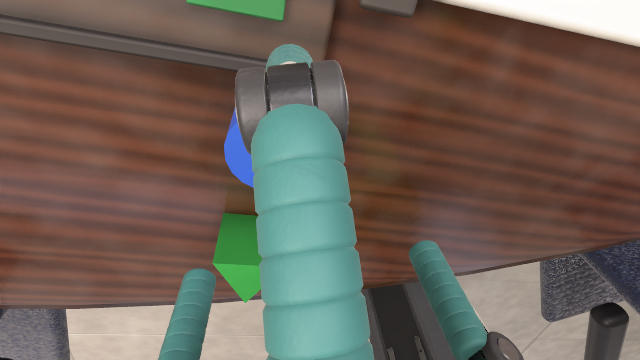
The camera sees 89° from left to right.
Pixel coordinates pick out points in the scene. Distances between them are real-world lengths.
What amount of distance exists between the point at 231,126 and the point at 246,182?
0.03 m

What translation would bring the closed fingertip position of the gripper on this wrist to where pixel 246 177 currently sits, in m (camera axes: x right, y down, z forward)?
(-0.035, -0.015, 0.045)

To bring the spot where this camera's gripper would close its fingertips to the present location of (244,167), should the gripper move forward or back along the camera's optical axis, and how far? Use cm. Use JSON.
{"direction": "forward", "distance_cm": 4.2}

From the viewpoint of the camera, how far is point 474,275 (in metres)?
1.55

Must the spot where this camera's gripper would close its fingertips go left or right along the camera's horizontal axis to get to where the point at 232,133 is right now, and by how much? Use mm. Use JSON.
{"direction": "left", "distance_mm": 38}

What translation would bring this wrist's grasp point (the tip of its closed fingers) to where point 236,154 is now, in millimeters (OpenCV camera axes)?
(-38, -26, 37)

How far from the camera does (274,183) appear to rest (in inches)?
1.67

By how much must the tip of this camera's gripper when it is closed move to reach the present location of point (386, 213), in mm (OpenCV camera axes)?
(60, 14, 138)

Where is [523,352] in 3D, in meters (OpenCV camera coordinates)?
(1.262, 1.070, 2.039)

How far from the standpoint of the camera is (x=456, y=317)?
4.56 inches

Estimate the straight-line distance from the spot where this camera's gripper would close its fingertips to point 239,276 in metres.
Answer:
0.11

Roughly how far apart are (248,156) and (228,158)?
0.01 metres

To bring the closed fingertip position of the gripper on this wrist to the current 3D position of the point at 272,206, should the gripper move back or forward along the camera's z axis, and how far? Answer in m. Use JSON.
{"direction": "back", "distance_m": 0.089}

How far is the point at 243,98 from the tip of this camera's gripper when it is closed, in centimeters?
9.0

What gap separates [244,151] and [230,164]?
0.43 inches

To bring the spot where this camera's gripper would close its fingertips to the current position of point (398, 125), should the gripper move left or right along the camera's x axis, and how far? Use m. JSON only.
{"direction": "right", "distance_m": 0.059}

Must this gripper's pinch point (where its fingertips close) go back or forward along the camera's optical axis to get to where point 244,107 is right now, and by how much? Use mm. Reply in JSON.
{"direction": "back", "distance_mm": 86}

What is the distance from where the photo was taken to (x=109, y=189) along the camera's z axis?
0.757ft

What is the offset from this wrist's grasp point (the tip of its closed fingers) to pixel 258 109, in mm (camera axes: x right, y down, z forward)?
(-4, -23, -86)

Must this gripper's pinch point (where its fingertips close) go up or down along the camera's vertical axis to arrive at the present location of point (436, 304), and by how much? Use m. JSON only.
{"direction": "down", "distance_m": 0.034}
